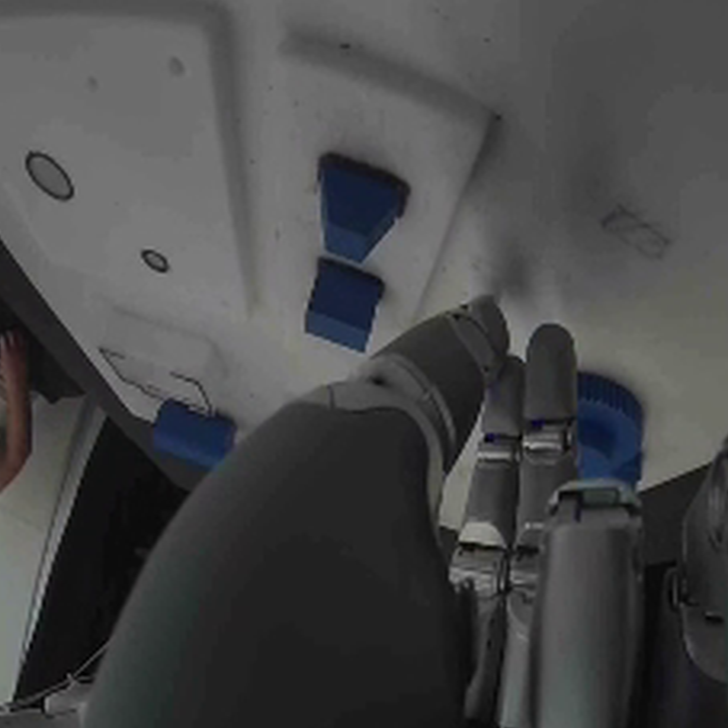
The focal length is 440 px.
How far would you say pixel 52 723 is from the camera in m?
0.42

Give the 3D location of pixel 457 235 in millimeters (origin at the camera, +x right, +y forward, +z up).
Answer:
(27, 126, 31)

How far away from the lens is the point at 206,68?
0.10m

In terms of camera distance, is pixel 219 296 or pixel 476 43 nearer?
pixel 476 43

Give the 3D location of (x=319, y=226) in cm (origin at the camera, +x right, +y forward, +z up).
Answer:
(-1.4, 12.9, 3.3)

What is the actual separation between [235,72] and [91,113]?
4.9 centimetres

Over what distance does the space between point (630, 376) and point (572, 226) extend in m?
0.06

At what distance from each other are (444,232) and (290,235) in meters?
0.05

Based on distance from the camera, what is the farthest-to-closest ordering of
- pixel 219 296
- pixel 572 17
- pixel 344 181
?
pixel 219 296, pixel 344 181, pixel 572 17

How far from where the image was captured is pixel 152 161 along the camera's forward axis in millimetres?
126

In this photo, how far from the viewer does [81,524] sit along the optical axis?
5.642ft

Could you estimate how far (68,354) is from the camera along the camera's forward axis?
32.9 cm

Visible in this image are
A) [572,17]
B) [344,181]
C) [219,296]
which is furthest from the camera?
[219,296]

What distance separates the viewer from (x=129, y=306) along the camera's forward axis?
0.725 feet

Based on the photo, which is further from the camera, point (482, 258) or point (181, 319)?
point (181, 319)

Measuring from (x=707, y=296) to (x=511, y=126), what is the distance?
0.233 feet

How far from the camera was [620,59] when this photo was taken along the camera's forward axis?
0.242 ft

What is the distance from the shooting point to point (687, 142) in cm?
7.8

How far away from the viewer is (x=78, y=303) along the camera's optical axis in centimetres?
23.7

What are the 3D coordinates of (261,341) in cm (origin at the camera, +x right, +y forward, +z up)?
(-5.0, 21.2, 1.0)

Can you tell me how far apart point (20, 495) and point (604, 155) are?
212.9cm

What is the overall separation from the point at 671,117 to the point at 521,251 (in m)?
0.05

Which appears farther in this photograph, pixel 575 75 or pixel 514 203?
pixel 514 203
